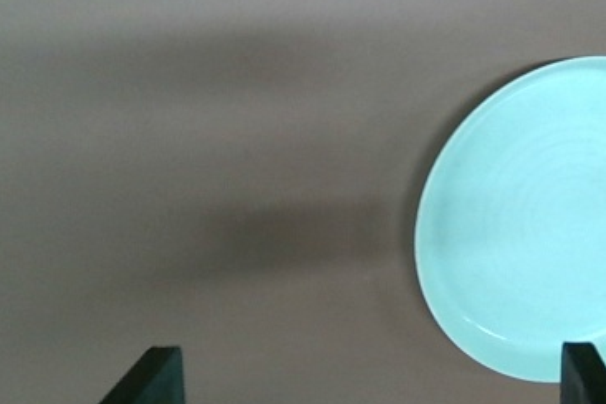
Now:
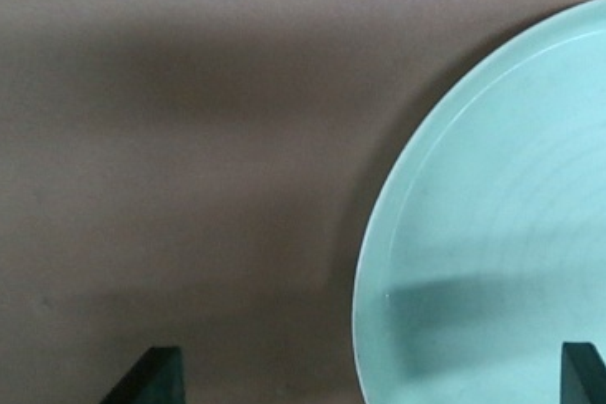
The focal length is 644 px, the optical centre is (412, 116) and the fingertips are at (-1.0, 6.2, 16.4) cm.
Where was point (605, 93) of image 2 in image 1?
[564, 111]
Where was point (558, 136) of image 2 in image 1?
[536, 135]
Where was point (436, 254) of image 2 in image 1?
[462, 200]
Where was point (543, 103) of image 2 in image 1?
[528, 116]
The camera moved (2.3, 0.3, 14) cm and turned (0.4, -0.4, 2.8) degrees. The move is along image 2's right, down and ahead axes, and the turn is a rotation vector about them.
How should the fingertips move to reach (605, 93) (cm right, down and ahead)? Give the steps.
Same point in image 1: (564, 111)
Lens distortion: small
With the camera's turn undone = (564, 111) rotated by (-0.4, 0.4, -2.8) degrees = (568, 108)
Disparity in x = 568 - 605 = -37 px
Pixels from centre = 568 - 412 = 156 px
Depth = (focal length * move right - pixels from centre * move ahead) / disparity = (644 * 2.3 - 156 * 14) / (-37) = (1481.2 - 2184) / (-37) = -702.8 / (-37) = 19.0 cm
Right of the camera = (x - centre x) * depth / focal length = (605 - 412) * 19.0 / 644 = 5.7 cm
Down from the camera = (y - centre y) * depth / focal length = (93 - 116) * 19.0 / 644 = -0.7 cm
From the fingertips = (right, down, depth) - fingertips = (5.7, -0.7, 19.0) - (-1.0, 6.2, 16.4) = (6.7, -6.9, 2.6) cm
Between the fingers? no
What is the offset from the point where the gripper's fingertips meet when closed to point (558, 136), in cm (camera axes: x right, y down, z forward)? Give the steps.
Same point in image 1: (536, 135)
Lens distortion: small, but the parallax is too slight for a reliable depth
Depth by eye ≈ 19.0 cm
Right of the camera = (x - centre x) * depth / focal length = (558 - 412) * 19.0 / 644 = 4.3 cm
Down from the camera = (y - centre y) * depth / focal length = (136 - 116) * 19.0 / 644 = 0.6 cm
From the fingertips = (right, down, depth) - fingertips = (4.3, 0.6, 19.0) - (-1.0, 6.2, 16.4) = (5.3, -5.6, 2.6) cm
Between the fingers? no
